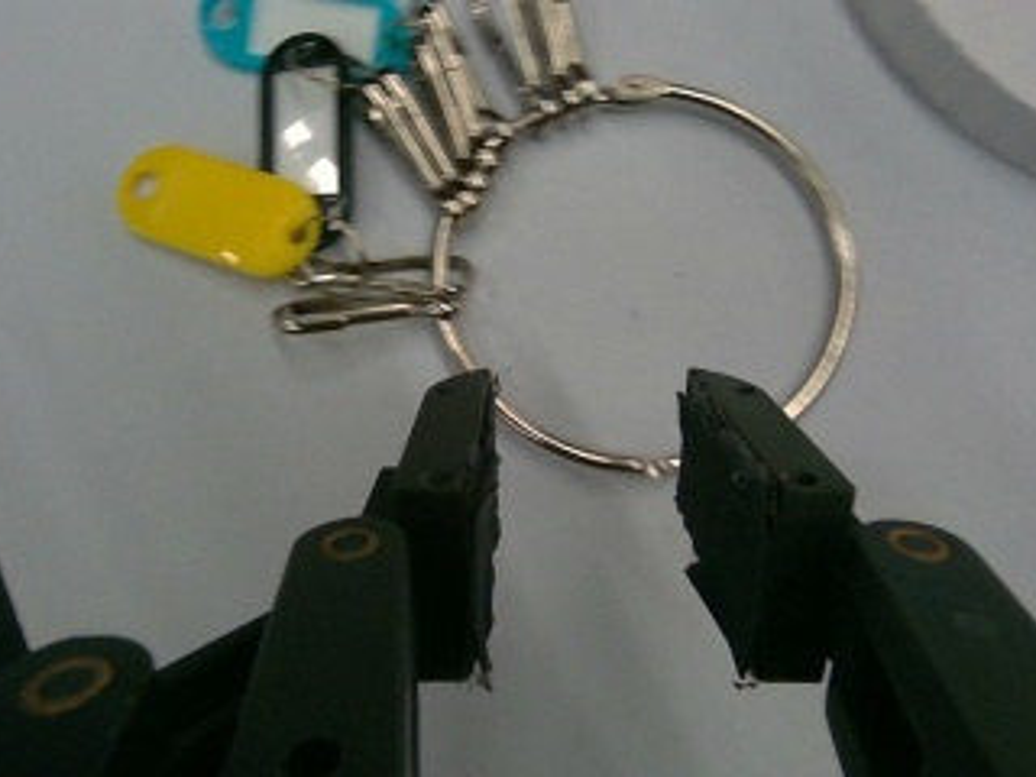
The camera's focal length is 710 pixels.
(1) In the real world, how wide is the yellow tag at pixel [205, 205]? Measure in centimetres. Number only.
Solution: 2.1
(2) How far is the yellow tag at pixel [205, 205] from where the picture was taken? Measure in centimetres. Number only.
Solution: 14.9
